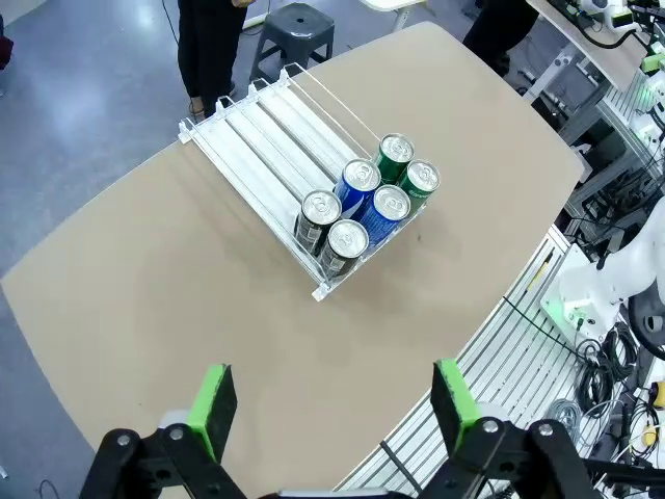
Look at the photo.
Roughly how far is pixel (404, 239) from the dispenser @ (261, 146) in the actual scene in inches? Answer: 11.7 inches
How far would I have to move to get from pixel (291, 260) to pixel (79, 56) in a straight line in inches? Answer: 84.0 inches
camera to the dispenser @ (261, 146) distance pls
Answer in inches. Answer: 24.7 inches
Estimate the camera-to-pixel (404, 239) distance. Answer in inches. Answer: 24.8 inches
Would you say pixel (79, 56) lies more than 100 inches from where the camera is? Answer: no
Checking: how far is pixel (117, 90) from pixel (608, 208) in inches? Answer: 106.7 inches
